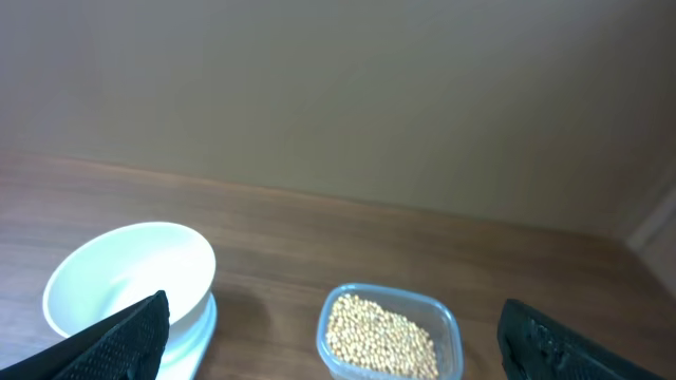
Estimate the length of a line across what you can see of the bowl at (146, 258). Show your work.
Actual span ≈ 16.8 cm
Edges: (50, 278), (212, 281)
Span in pixels = √((212 − 50)² + (281 − 278)²) = 162 px
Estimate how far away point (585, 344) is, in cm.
6.7
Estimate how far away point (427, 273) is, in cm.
56.0
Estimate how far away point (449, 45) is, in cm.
51.9
